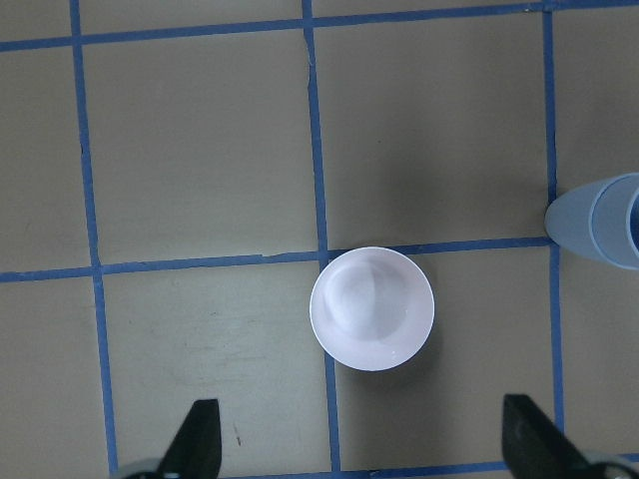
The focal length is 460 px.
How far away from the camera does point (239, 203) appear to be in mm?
482

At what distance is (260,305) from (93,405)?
0.693 ft

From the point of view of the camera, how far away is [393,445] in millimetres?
493

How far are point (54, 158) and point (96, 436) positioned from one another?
0.988ft

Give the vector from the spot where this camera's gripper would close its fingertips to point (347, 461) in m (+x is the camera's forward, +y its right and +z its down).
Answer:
(0.334, 0.014, 0.181)

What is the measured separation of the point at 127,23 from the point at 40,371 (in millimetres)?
380

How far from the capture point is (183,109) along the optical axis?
478mm

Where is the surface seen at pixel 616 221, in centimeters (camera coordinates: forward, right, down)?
(35.3, 22.4, -1.4)

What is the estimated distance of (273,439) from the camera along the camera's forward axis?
1.622 ft

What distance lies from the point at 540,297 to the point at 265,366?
0.298 metres

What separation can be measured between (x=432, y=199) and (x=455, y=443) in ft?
0.858

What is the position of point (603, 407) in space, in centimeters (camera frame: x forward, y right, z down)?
(48.8, 29.7, 18.0)

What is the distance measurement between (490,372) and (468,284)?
0.097 meters

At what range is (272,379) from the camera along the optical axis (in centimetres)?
49.1

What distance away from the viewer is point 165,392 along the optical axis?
0.494 meters

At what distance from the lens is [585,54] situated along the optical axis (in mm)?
468

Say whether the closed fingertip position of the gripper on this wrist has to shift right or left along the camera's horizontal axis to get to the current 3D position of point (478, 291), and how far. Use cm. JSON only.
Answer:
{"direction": "right", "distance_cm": 15.0}

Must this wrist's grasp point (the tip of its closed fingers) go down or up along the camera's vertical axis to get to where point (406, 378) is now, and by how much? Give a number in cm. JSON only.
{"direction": "down", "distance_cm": 9.0}

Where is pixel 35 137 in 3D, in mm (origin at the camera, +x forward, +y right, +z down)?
(481, -302, -106)

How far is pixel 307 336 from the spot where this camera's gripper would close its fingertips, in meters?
0.332

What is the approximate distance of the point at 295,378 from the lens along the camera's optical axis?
19.32 inches

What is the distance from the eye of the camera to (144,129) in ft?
1.573
